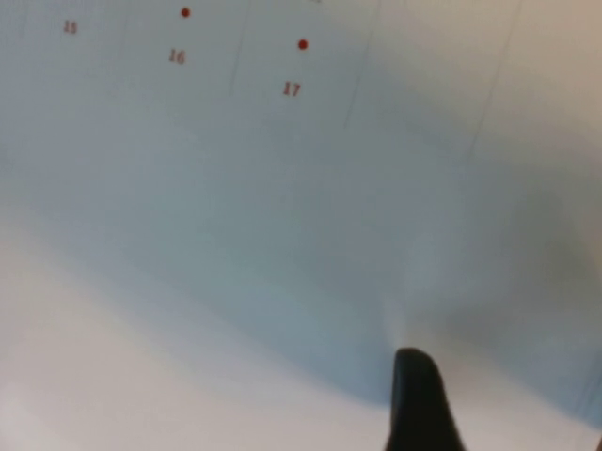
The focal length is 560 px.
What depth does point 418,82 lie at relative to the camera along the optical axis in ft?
0.512

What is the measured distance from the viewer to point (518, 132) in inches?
6.07

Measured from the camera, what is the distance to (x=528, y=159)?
6.10 inches
